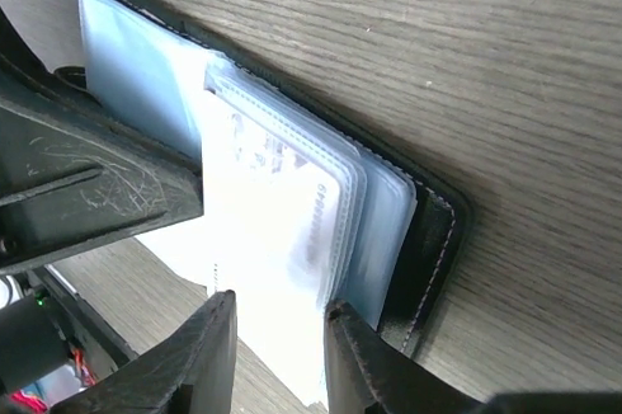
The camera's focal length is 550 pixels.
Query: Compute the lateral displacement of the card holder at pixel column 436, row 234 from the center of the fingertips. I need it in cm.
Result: 3.5 centimeters right.
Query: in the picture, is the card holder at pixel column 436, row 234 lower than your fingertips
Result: No.
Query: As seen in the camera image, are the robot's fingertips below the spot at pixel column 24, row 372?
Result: No.
